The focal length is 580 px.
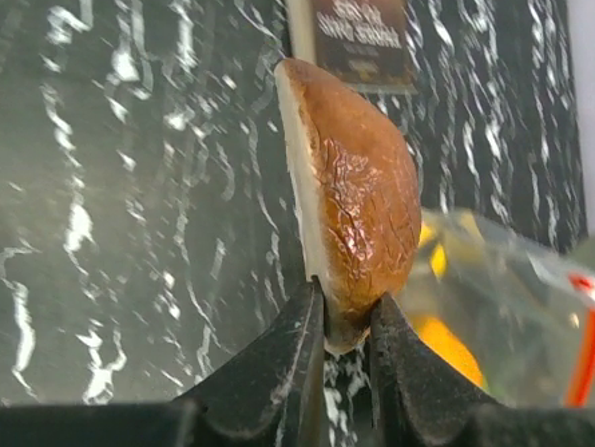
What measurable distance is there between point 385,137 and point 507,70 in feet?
2.066

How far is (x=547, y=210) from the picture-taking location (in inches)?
29.09

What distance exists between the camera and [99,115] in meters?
0.379

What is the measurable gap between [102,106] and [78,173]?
0.152ft

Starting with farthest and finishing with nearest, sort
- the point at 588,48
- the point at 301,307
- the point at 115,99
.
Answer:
1. the point at 588,48
2. the point at 115,99
3. the point at 301,307

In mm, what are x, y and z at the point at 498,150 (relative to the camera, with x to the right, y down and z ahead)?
(240, -87, 670)

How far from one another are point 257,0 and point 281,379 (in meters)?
0.426

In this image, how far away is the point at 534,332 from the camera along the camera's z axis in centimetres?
34.6

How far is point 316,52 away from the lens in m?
0.473

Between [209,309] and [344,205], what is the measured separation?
309 millimetres

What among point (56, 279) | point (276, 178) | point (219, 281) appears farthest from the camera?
point (276, 178)

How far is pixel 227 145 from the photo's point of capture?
43.7 centimetres

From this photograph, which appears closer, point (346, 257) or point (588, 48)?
point (346, 257)

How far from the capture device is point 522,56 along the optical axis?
0.720 m

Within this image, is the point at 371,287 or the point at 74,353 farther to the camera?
the point at 74,353

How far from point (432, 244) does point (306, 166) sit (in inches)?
13.73

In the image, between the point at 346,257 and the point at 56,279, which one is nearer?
the point at 346,257

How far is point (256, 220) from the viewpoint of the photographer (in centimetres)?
44.8

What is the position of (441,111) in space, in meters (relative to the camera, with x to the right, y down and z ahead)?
(0.154, -0.119, 0.604)

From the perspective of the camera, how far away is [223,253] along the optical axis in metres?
0.429

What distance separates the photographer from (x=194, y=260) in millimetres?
414

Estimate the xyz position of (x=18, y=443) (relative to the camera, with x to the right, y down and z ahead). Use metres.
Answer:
(-0.016, 0.013, 0.035)

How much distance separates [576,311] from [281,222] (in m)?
0.235
